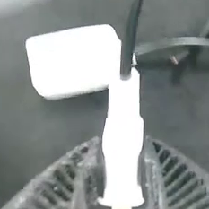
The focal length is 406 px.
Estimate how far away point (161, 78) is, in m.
0.24
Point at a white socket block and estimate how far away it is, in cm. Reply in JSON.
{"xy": [74, 59], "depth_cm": 22.0}
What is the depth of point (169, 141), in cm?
23.7
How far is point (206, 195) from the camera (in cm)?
10.3
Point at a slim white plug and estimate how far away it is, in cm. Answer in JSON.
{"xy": [124, 129], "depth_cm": 13.0}
